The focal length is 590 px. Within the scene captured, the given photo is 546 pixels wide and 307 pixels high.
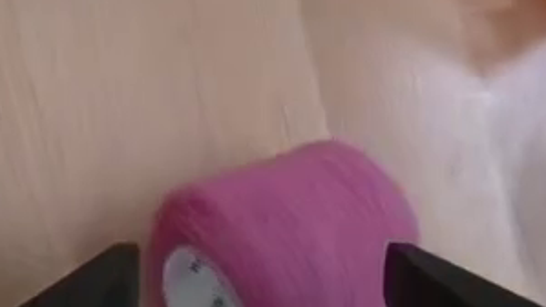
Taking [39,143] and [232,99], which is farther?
[232,99]

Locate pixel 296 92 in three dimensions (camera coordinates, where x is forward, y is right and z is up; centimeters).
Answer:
(18.5, 0.7, 1.9)

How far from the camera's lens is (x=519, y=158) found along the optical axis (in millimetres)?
265

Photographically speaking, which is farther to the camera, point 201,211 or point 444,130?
point 444,130

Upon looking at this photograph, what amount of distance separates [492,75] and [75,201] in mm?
188

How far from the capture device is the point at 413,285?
0.318 feet

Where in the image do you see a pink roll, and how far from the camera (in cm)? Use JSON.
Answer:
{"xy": [283, 267], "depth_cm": 11.6}

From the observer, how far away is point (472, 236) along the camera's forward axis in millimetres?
238

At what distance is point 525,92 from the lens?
0.274 metres

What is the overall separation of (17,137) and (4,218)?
0.72 inches

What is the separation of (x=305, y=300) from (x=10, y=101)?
7.8 centimetres

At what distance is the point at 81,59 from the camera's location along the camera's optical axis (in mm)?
141

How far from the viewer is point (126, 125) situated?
0.146 m

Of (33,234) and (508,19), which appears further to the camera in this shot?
(508,19)

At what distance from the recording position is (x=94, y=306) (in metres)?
0.074

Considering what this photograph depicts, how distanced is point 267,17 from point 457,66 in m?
0.096

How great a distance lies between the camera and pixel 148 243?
5.78 inches

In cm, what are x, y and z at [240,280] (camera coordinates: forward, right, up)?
(11.4, -0.7, -2.5)
